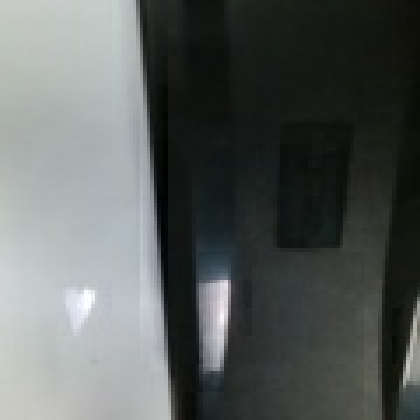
So how far away from us is the dark rectangle in this picture? -> 0.08 m
Longest side of the dark rectangle — how long? -> 0.02 m
